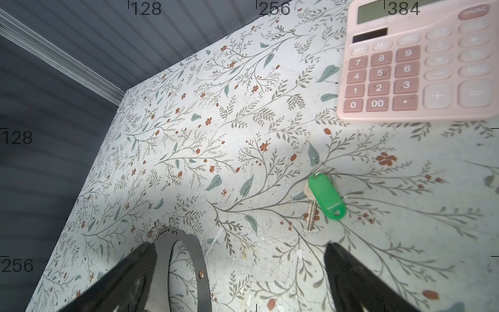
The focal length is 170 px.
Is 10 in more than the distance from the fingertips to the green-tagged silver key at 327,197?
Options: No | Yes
Yes
